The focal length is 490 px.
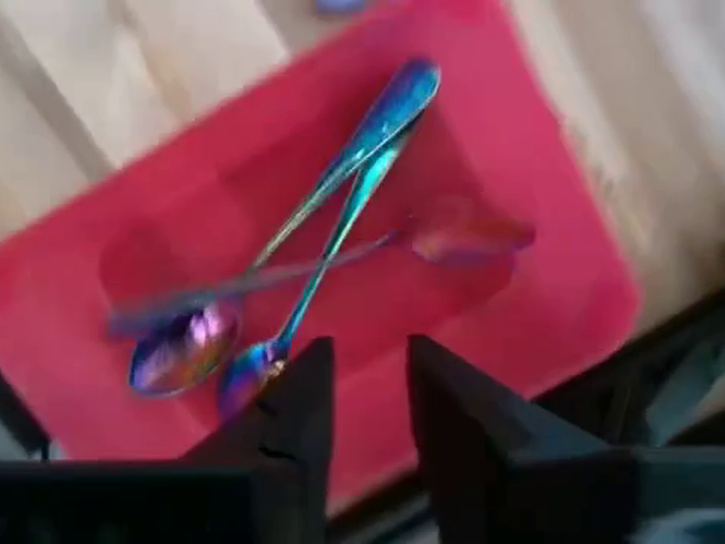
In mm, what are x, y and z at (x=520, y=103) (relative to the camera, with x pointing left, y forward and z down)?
(-61, 196, -66)

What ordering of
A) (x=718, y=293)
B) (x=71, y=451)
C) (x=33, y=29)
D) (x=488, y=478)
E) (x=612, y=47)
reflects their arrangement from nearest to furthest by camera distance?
(x=488, y=478) < (x=71, y=451) < (x=33, y=29) < (x=612, y=47) < (x=718, y=293)

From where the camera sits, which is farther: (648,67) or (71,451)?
(648,67)

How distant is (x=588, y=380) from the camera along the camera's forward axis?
222 millimetres

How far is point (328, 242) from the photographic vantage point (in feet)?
0.698

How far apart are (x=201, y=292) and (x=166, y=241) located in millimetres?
27

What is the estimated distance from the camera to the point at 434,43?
7.85 inches

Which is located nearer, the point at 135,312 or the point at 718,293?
the point at 135,312

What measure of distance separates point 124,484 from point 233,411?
7.68 inches

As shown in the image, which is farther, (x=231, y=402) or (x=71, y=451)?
(x=231, y=402)

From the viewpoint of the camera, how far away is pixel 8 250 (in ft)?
0.467

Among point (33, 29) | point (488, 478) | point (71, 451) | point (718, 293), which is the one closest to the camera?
point (488, 478)

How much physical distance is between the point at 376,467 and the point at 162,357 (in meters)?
0.114

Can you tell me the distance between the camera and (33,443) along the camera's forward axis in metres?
0.217

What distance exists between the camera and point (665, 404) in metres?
0.211

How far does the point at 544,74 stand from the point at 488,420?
0.181 metres

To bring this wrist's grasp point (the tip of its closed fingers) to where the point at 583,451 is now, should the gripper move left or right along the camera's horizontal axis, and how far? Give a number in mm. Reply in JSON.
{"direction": "right", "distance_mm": 25}

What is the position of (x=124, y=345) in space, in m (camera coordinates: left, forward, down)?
(0.106, 0.210, 0.033)

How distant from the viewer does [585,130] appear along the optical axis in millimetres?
213

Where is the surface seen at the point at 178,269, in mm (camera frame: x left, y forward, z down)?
(81, 210, -1)

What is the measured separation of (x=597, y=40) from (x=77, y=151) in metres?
0.219

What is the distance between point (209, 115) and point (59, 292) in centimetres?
9.8

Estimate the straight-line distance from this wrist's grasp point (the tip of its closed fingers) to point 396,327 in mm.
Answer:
115

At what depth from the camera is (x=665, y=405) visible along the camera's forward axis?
21.1 cm

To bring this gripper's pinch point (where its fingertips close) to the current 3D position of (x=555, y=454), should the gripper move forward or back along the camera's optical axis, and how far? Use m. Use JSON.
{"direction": "back", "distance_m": 0.050}

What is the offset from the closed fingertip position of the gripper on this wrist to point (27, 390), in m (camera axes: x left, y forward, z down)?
(0.109, 0.038, 0.019)

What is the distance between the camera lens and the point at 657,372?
0.703 ft
